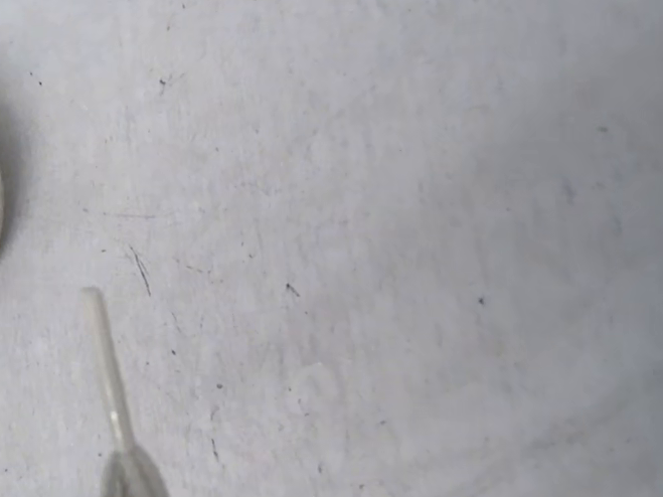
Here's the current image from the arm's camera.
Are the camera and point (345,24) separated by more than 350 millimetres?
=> No.
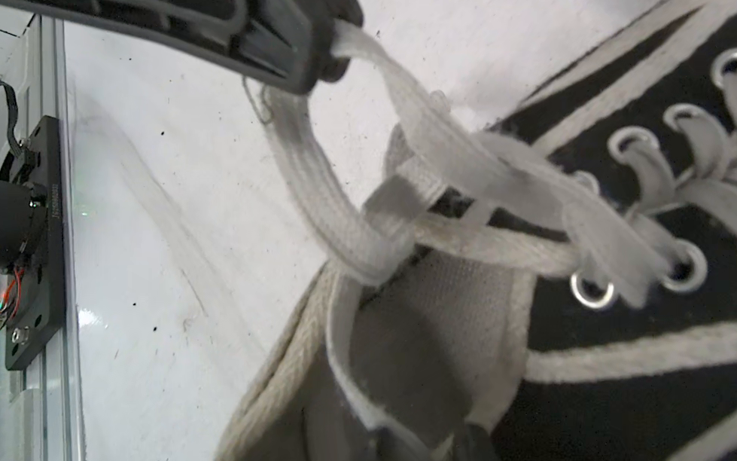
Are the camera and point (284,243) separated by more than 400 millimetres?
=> No.
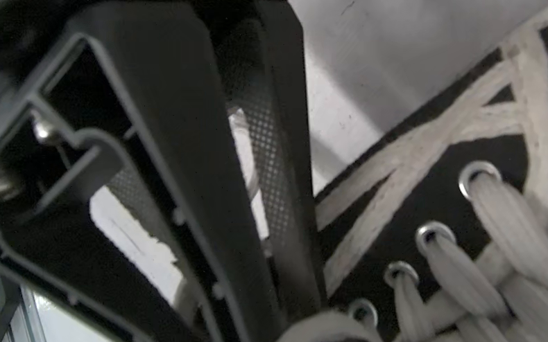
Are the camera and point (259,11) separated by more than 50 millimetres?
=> Yes.
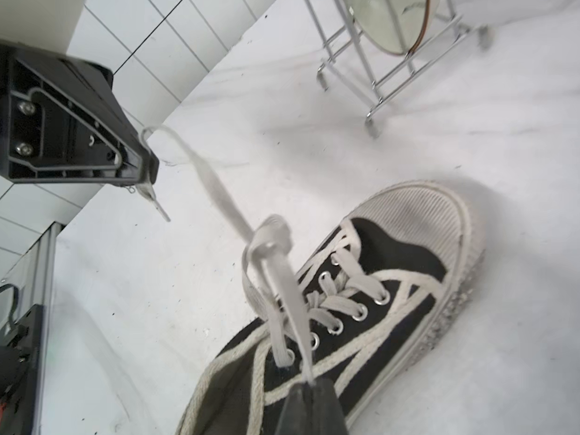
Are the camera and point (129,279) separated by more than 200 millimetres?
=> Yes.
